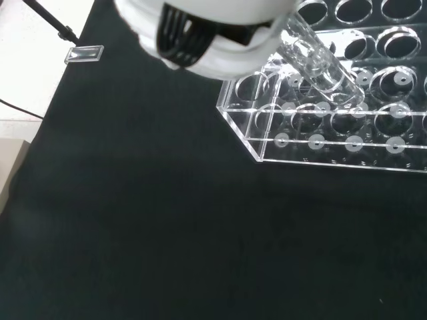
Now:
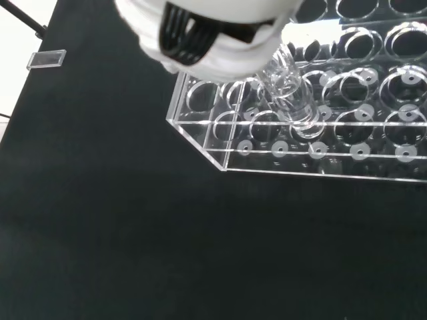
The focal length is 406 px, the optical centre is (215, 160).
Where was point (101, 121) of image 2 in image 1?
[139, 112]
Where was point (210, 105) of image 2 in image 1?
[253, 96]
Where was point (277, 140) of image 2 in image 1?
[314, 133]
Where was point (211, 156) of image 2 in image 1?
[251, 146]
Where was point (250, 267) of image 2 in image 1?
[285, 251]
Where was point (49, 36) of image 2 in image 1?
[86, 33]
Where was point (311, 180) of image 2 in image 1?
[346, 171]
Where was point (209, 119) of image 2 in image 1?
[252, 109]
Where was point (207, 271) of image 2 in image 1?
[242, 254]
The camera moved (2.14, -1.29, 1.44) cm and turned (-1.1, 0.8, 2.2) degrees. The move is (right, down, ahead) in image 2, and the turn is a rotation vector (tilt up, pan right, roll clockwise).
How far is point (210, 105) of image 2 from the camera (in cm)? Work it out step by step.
Same point in image 1: (253, 96)
Lens distortion: small
With the camera's turn undone = (253, 96) rotated by (1.1, -0.8, -2.2) degrees = (245, 87)
Disparity in x = 245 - 210 = 35 px
Pixels from centre = 245 - 215 = 30 px
Depth = (focal length × move right - pixels from centre × move ahead) / disparity = (406 × 2.14 - 30 × 1.44) / 35 = (868.84 - 43.2) / 35 = 825.64 / 35 = 23.6 cm
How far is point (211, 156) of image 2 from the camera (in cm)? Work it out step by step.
Same point in image 1: (251, 146)
Lens distortion: small
With the camera's turn undone = (251, 146) rotated by (1.1, -0.8, -2.2) degrees = (245, 137)
Disparity in x = 245 - 211 = 34 px
Pixels from centre = 245 - 215 = 30 px
Depth = (focal length × move right - pixels from centre × move ahead) / disparity = (406 × 2.14 - 30 × 1.44) / 34 = (868.84 - 43.2) / 34 = 825.64 / 34 = 24.3 cm
